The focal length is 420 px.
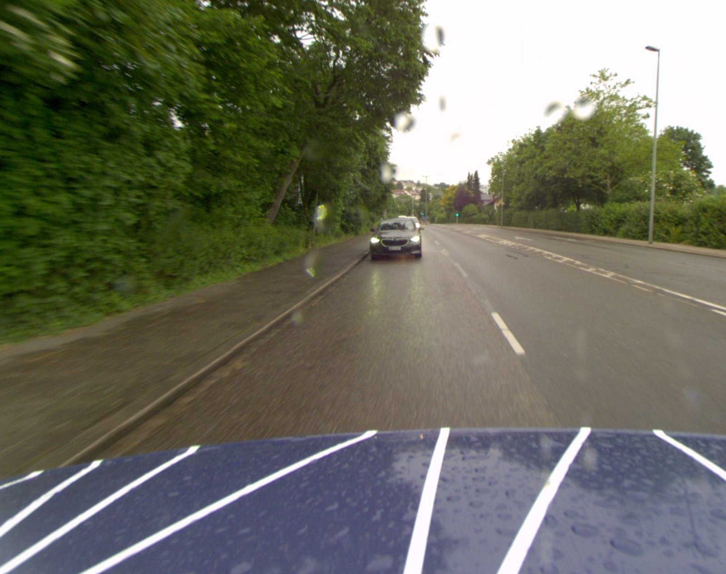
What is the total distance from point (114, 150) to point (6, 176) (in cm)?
113

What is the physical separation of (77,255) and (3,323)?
0.96 metres

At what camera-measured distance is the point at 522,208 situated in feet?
177

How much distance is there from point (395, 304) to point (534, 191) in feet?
137

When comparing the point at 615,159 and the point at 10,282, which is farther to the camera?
the point at 615,159

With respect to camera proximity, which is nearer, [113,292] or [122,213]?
[122,213]

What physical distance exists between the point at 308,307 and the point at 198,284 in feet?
7.78

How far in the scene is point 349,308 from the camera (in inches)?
319

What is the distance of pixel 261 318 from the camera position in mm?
7100

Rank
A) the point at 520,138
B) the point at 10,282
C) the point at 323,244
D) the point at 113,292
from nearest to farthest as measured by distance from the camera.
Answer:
the point at 10,282 → the point at 113,292 → the point at 323,244 → the point at 520,138

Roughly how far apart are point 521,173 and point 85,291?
5139 cm

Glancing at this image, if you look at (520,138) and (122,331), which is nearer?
(122,331)

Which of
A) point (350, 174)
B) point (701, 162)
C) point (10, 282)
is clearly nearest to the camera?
point (10, 282)

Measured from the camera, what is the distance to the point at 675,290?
7824mm

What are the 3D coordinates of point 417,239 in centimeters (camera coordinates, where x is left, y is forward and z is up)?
(-204, 1474, 168)

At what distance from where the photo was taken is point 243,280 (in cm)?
1049

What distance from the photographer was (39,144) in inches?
194

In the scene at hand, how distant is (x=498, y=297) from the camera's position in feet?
26.9

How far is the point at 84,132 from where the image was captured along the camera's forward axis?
17.6 ft

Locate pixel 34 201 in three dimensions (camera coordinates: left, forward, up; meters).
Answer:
(3.42, 5.17, 0.97)

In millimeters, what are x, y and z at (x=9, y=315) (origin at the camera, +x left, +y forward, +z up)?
(3669, 5434, -223)

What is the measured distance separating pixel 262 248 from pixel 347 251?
7.42 meters

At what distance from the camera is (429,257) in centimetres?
1621
